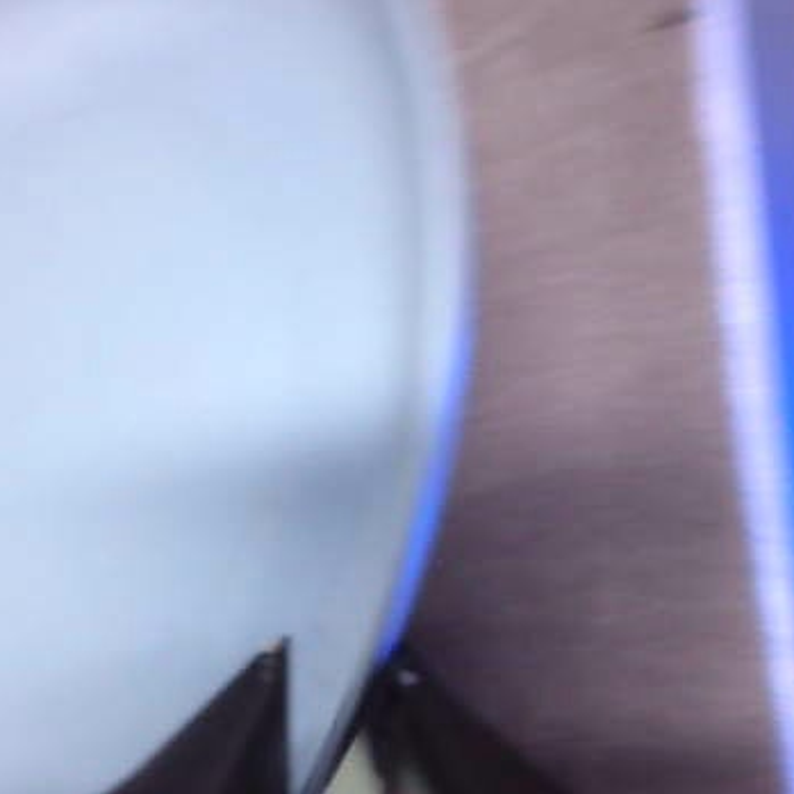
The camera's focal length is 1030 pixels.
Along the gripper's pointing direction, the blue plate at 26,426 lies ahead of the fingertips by 0.08 meters.
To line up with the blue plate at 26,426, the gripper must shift left.
